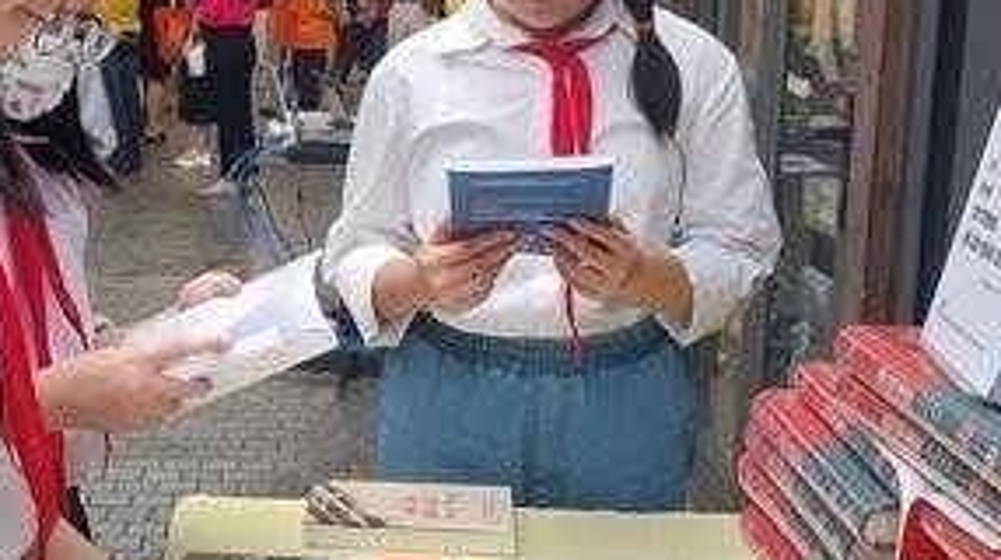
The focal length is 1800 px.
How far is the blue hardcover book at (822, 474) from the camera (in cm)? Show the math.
Endpoints: (753, 404), (896, 527)
Actual span: about 13.1 cm
Span in the image = sqrt((896 - 753)^2 + (527 - 404)^2) = 189 px
Depth = focal length * actual span / span in the image = 1800 * 13.1 / 189 = 124.8 cm
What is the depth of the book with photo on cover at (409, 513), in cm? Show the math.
Endpoints: (303, 512), (516, 524)
Actual span: about 24.2 cm
Span in the image = sqrt((516 - 303)^2 + (524 - 512)^2) = 213 px
Depth = focal length * actual span / span in the image = 1800 * 24.2 / 213 = 204.5 cm
